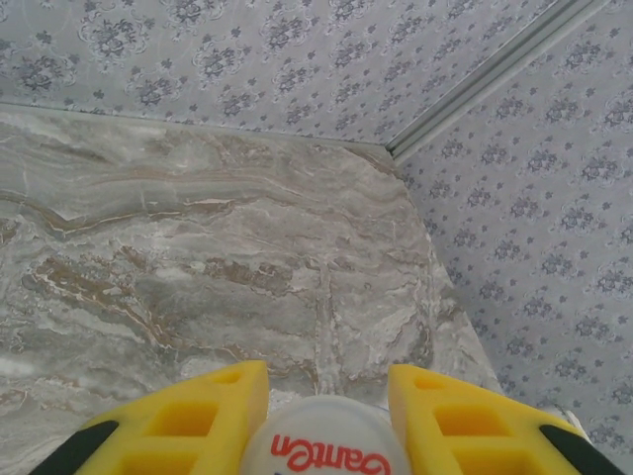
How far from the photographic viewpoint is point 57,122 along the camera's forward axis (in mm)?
415

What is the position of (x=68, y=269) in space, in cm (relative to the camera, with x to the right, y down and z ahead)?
(-23.6, 2.9, 35.9)

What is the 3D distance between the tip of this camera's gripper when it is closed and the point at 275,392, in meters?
0.367

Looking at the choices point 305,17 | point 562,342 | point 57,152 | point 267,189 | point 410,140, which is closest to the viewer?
point 57,152

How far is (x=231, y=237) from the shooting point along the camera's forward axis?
1.598ft

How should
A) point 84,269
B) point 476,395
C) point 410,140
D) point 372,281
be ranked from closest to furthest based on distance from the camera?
point 476,395
point 84,269
point 372,281
point 410,140

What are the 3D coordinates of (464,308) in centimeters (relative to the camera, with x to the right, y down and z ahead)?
(27.1, 13.3, 73.5)

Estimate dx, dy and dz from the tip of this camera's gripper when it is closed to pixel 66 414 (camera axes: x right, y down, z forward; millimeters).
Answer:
(-208, 108, 219)

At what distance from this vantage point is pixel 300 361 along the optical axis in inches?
18.37

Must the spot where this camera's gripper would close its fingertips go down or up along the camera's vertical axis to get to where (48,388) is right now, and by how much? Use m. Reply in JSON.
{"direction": "down", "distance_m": 0.087}

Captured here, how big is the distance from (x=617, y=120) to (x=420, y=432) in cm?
72.8

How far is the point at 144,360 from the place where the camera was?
364mm

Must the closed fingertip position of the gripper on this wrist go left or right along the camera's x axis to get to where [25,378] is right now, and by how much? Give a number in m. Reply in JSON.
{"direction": "left", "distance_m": 0.237}

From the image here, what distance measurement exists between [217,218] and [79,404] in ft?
0.800

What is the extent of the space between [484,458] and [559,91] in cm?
75.4

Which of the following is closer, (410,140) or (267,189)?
(267,189)

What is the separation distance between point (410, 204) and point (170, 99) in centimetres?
48.8

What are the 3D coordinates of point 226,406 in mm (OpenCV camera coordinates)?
(-17, 30, 69)

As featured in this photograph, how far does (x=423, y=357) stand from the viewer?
60.4cm

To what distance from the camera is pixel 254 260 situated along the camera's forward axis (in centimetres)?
49.2

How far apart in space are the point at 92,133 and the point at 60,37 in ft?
0.330

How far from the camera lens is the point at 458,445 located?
0.188 ft

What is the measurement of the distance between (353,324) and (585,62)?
55.7 centimetres

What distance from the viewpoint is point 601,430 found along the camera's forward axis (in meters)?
0.655

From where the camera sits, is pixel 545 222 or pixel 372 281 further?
pixel 545 222

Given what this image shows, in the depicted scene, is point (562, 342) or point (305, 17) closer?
point (305, 17)

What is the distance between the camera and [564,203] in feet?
2.166
